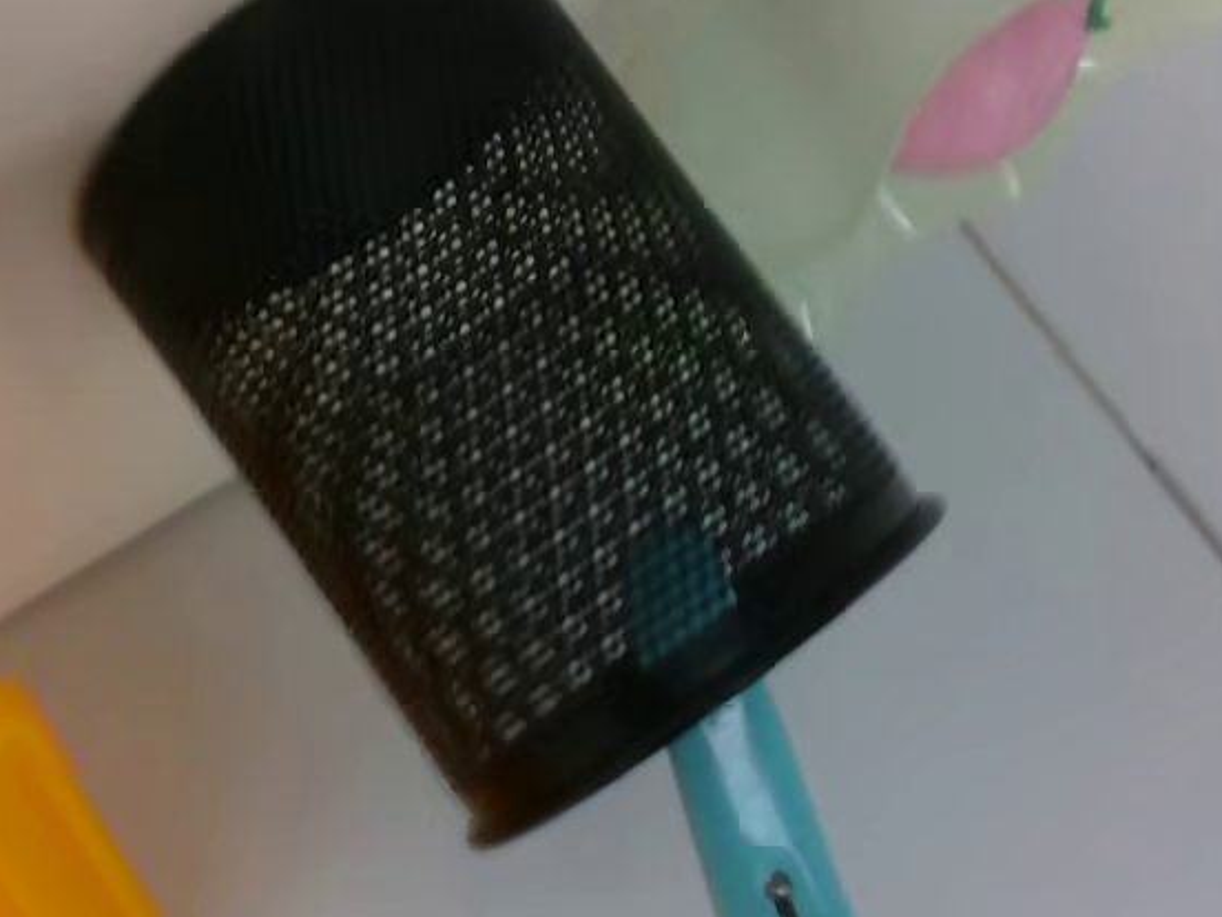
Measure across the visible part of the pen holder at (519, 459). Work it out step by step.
True size ≈ 10.3 cm
Opposite edges: (228, 15), (725, 699)
Size in pixels = √((725 - 228)² + (699 - 15)²) = 845 px
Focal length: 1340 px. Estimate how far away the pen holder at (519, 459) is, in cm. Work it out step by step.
Depth = focal length × true size / size in pixels = 1340 × 10.3 / 845 = 16.3 cm
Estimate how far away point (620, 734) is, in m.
0.16
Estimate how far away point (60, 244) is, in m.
0.19
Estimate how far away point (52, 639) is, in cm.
35.2
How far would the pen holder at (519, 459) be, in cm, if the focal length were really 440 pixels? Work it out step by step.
Depth = focal length × true size / size in pixels = 440 × 10.3 / 845 = 5.4 cm
